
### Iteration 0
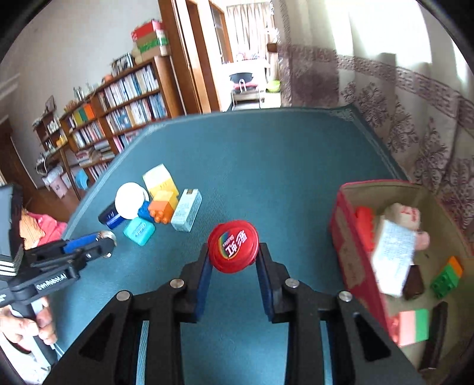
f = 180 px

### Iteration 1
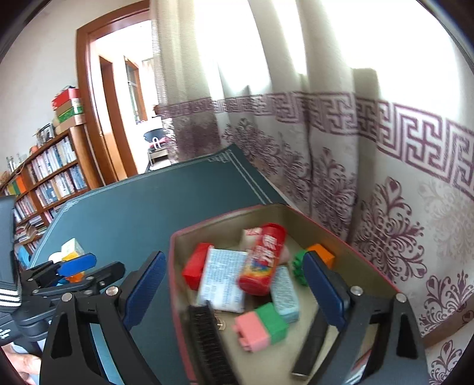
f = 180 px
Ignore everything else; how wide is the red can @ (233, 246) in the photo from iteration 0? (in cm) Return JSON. {"answer_cm": 3.1}
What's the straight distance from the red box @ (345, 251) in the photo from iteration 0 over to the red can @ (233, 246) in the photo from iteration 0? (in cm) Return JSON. {"answer_cm": 12.3}
